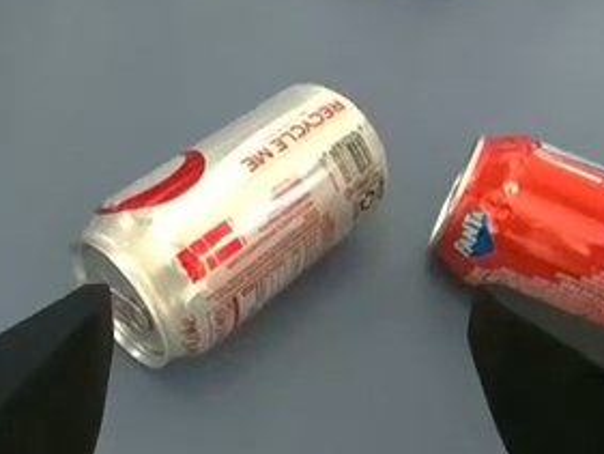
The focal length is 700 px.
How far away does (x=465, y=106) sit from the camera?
1.266ft

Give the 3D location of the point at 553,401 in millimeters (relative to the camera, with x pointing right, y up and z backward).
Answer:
(30, -21, -88)

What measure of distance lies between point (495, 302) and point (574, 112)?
0.329 m

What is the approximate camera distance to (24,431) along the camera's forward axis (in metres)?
0.070

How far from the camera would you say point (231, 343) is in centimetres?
27.2

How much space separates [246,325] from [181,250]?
0.065 m

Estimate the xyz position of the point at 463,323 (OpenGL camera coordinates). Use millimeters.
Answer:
(65, -40, -298)

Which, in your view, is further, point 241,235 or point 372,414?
point 372,414

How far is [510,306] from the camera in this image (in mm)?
99

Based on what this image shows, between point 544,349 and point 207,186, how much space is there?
0.533 feet

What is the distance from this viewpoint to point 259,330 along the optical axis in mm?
278

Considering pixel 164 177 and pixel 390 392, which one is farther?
pixel 390 392

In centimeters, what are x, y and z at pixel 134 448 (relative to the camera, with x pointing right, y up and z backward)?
(-5.9, -7.7, -24.1)

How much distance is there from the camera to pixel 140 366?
25.9 cm

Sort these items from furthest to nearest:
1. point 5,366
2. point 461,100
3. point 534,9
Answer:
point 534,9, point 461,100, point 5,366

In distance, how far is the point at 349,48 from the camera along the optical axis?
400 millimetres

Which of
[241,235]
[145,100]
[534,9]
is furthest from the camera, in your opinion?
[534,9]

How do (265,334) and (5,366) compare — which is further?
(265,334)

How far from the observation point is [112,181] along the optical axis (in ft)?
1.014

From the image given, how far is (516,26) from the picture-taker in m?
0.444

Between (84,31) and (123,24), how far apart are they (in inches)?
0.87

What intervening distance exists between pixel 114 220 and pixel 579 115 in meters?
0.281

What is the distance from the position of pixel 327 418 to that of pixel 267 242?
71 mm
